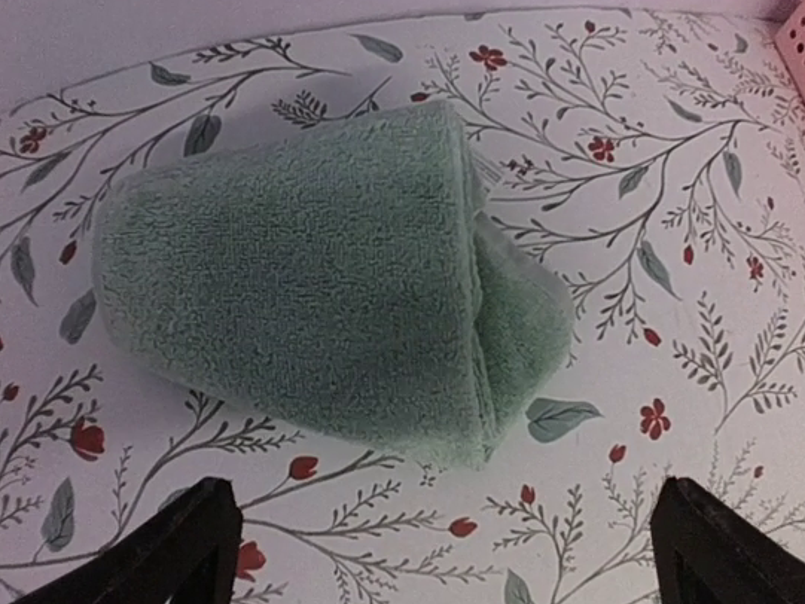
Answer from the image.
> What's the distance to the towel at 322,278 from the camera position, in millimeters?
About 145 mm
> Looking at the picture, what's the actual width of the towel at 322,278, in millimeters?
About 100 mm
